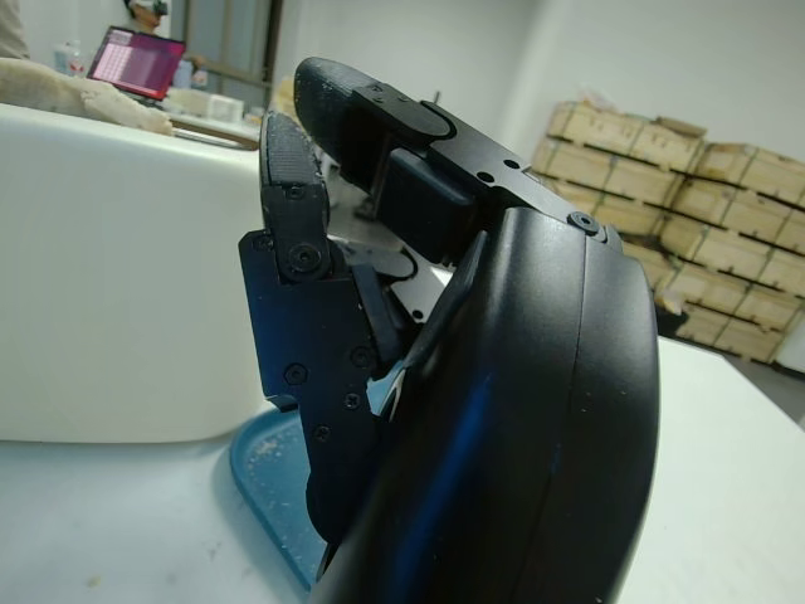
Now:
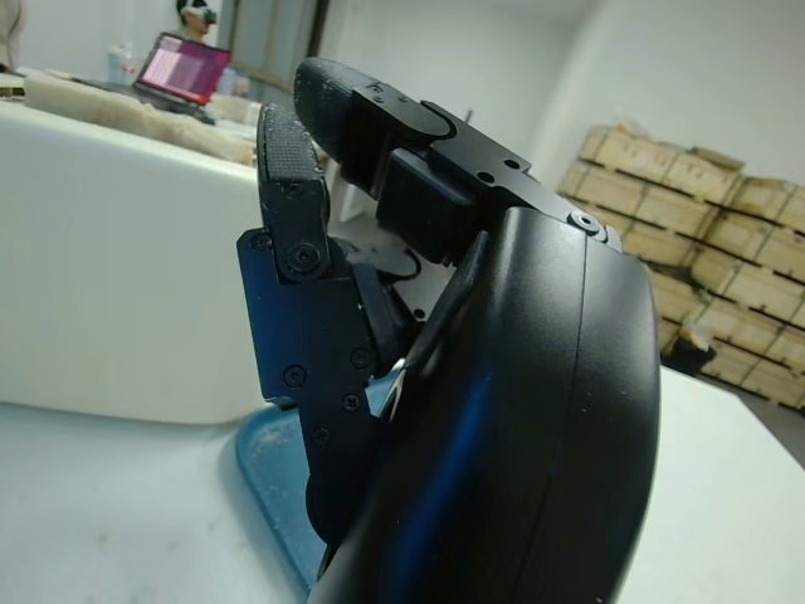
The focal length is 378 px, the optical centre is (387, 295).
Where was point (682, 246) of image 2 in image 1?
[651, 215]
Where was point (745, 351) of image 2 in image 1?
[715, 312]
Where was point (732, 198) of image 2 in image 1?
[696, 165]
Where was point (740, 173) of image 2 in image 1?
[702, 139]
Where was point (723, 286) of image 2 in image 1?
[692, 251]
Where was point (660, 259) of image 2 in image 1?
[631, 230]
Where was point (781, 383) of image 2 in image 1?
[752, 339]
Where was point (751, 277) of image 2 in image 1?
[718, 240]
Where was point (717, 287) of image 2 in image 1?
[686, 253]
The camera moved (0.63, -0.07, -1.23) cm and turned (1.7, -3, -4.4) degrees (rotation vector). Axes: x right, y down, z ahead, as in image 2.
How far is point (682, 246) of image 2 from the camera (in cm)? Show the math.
Same point in image 1: (651, 215)
Lens distortion: small
Corrected for the turn = (651, 215) rotated by (-1.7, 3, 4.4) degrees = (685, 246)
Disparity in x = 685 - 682 = 3 px, too small to triangulate
Depth by eye ≈ 302.3 cm
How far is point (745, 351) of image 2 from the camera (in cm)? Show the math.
Same point in image 1: (715, 312)
Lens distortion: small
Corrected for the turn = (715, 312) rotated by (-1.7, 3, 4.4) degrees = (750, 352)
Disparity in x = 750 - 745 = 5 px, too small to triangulate
Depth by eye ≈ 278.0 cm
